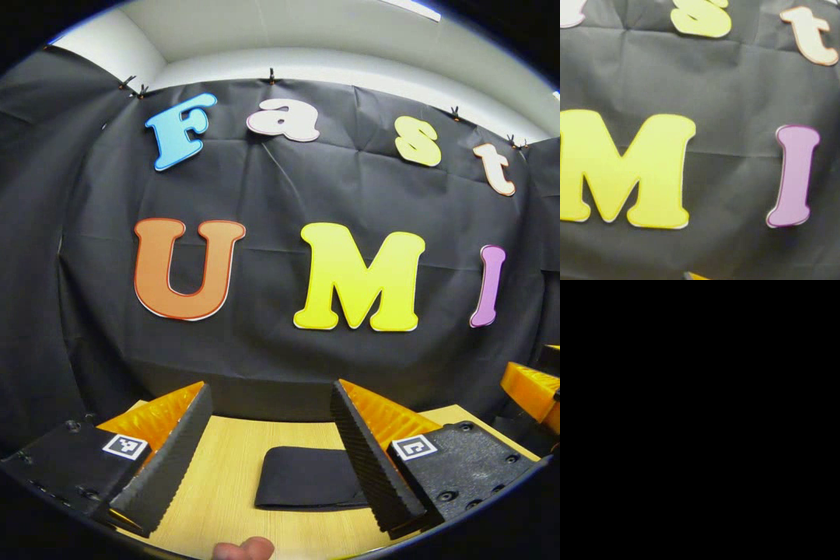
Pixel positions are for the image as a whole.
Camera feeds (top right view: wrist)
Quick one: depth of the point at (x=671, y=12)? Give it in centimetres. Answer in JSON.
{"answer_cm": 74.3}

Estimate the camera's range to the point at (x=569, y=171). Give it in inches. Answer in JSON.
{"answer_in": 21.3}

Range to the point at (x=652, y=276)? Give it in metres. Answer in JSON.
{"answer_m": 0.552}

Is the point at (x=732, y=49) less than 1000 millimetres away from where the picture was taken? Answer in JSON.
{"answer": true}

